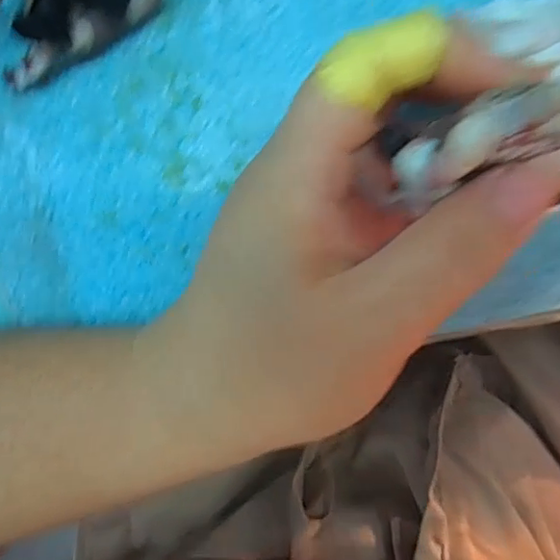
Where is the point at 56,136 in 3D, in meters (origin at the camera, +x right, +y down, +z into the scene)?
(-0.082, -0.053, 0.196)

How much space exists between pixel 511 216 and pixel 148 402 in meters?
0.100

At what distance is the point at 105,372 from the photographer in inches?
6.00

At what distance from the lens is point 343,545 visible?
314mm

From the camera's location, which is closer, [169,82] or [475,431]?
[169,82]

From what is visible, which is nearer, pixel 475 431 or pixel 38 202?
pixel 38 202

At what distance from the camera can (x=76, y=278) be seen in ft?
0.672

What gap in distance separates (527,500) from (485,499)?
0.024m

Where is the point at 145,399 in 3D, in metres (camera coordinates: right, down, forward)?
(-0.036, 0.031, 0.148)

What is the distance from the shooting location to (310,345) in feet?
0.455

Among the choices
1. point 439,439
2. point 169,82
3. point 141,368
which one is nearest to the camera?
point 141,368

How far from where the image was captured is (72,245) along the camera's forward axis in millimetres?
202

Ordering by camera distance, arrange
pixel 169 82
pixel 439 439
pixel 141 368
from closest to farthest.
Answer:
pixel 141 368 < pixel 169 82 < pixel 439 439

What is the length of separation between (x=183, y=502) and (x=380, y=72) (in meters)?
0.318

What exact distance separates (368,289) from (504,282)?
0.090m

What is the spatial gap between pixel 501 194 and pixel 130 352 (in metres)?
0.102

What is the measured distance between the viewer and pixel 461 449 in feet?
1.070

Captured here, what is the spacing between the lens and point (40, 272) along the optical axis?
0.671 feet

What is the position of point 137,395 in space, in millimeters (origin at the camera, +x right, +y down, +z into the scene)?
(-38, 30, 149)

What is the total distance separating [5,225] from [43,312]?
35 mm

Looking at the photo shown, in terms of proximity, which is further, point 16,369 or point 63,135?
point 63,135

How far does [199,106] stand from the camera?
0.634 feet

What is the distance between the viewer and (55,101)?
0.193 metres
